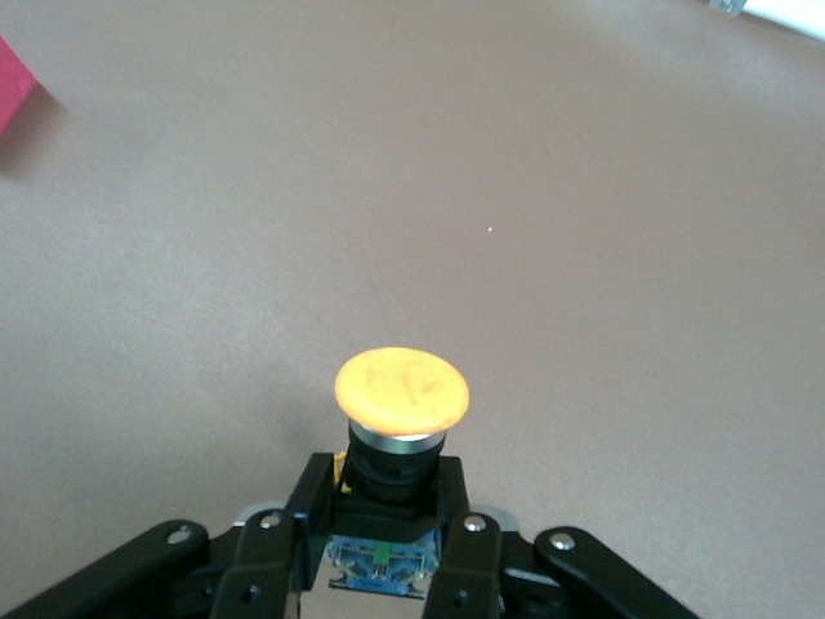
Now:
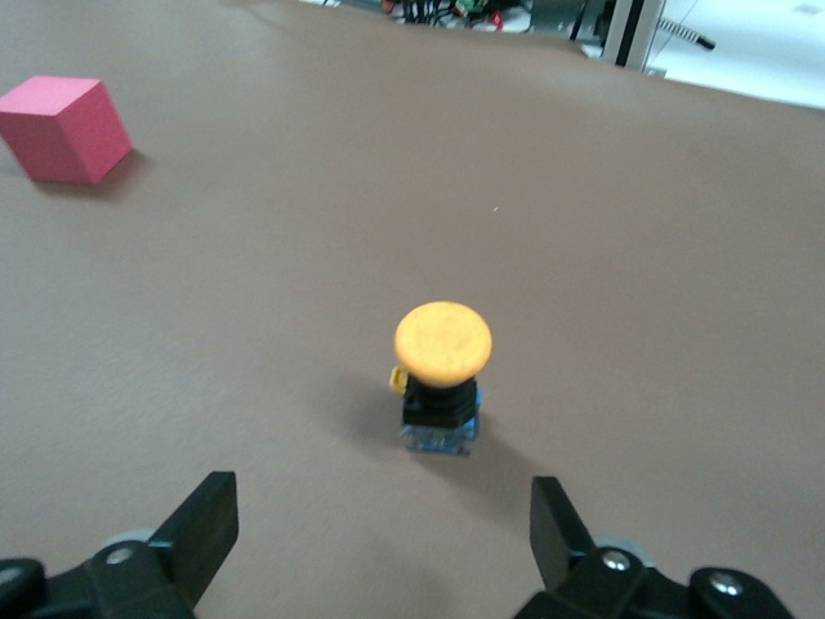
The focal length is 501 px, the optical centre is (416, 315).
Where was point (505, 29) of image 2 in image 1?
out of view
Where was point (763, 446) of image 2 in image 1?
[730, 603]
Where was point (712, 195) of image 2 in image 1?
[756, 227]
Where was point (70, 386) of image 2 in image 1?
out of view
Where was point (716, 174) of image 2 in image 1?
[769, 192]
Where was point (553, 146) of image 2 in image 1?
[576, 125]
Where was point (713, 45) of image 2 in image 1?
out of view
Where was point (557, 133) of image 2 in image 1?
[585, 102]
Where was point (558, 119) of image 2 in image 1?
[590, 75]
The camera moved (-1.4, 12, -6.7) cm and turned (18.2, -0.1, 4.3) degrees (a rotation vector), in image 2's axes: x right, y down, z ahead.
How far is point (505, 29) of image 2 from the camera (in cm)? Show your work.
Same point in image 1: out of view, so can't triangulate
Depth ≈ 62.2 cm
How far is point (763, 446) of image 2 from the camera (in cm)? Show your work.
Same point in image 1: (730, 603)
Lens distortion: small
With the camera's turn undone = (730, 603) rotated by (-18.2, 0.1, -4.3) degrees = (855, 837)
Parallax in y = 837 - 446 = 391 px
Pixels from centre = 837 - 315 = 522 px
Depth = (focal length * move down - pixels from centre * move ahead) / parallax = (501 * 12 - 522 * (-6.7)) / 391 = (6012 - (-3497.4)) / 391 = 9509.4 / 391 = 24.3 cm
